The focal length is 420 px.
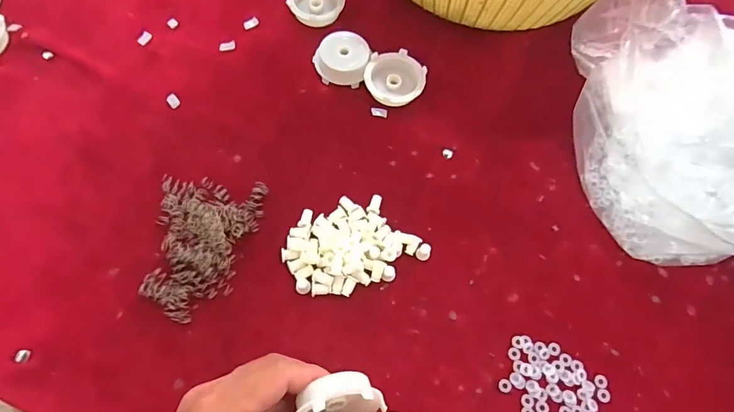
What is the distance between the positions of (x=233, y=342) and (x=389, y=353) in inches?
4.72

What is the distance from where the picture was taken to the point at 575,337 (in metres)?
0.33

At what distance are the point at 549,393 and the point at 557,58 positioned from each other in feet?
1.03

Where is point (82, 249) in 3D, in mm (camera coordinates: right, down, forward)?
(-237, 36, 348)

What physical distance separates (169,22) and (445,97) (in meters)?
0.29

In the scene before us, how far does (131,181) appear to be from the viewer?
0.37m

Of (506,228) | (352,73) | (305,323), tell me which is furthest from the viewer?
(352,73)

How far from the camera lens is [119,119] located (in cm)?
39.6

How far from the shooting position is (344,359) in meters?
0.32

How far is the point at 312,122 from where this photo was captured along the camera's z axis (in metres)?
0.40

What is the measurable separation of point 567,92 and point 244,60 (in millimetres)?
322

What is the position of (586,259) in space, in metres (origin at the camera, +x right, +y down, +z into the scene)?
(0.188, 0.046, 0.358)

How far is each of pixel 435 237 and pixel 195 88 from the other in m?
0.27

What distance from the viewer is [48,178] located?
37.0 centimetres

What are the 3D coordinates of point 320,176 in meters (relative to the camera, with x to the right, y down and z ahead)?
(-0.041, -0.027, 0.374)

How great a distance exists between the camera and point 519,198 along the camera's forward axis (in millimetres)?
380

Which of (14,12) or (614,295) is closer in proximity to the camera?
(614,295)

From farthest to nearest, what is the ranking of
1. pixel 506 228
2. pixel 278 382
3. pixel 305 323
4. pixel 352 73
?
pixel 352 73 → pixel 506 228 → pixel 305 323 → pixel 278 382

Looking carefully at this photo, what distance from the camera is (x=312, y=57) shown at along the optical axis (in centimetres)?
42.3

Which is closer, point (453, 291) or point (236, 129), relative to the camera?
point (453, 291)

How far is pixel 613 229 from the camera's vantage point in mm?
368

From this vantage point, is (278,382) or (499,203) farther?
(499,203)

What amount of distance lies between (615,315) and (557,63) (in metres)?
0.25
